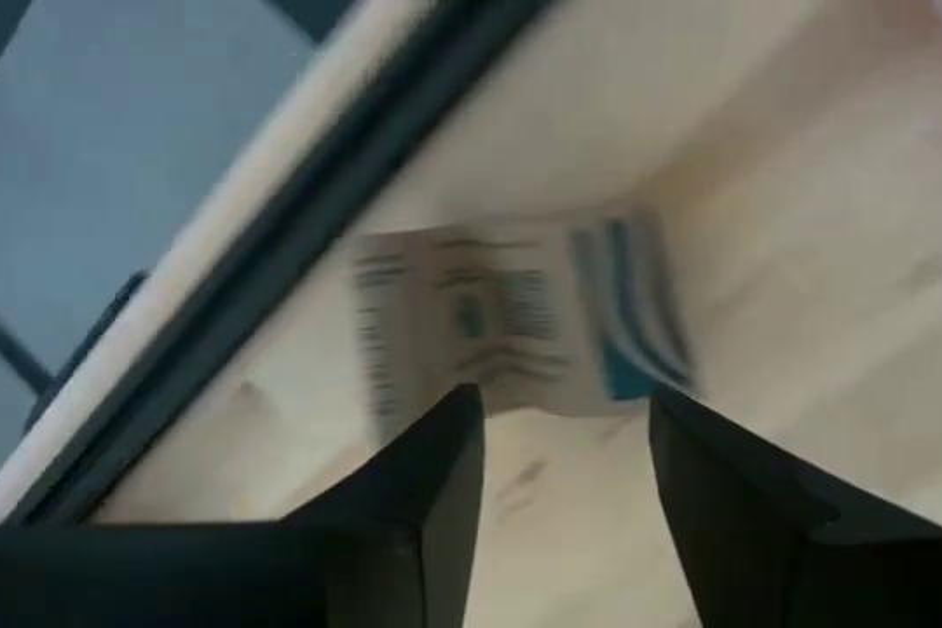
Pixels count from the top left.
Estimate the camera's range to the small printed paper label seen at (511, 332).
16.4 centimetres
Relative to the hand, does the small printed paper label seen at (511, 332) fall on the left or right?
left
